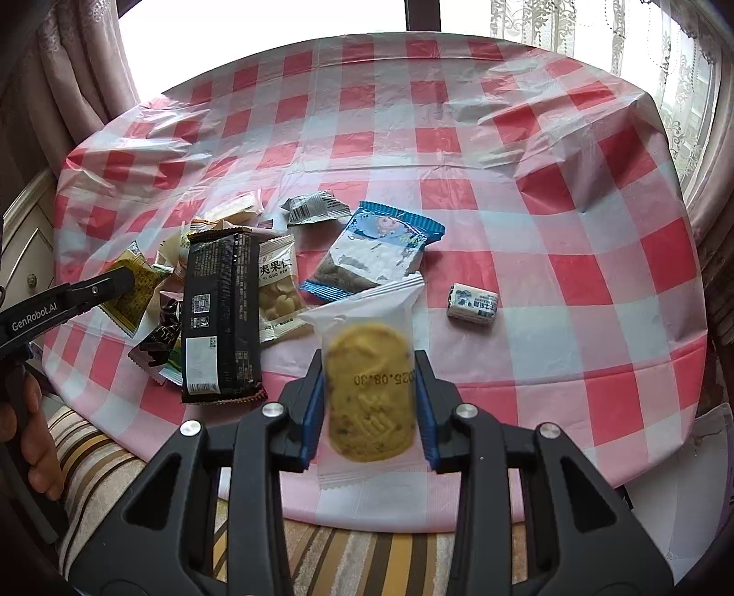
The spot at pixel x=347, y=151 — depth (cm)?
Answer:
About 33.7cm.
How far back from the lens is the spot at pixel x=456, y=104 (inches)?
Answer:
The spot at pixel x=456, y=104 sits about 13.2in away.
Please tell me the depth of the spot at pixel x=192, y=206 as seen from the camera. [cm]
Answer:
The depth is 31.9cm.
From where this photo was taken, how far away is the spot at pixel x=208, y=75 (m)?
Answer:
0.399m, roughly.
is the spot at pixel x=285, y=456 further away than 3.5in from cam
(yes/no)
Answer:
No
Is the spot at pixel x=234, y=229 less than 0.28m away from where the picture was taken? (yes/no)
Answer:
Yes
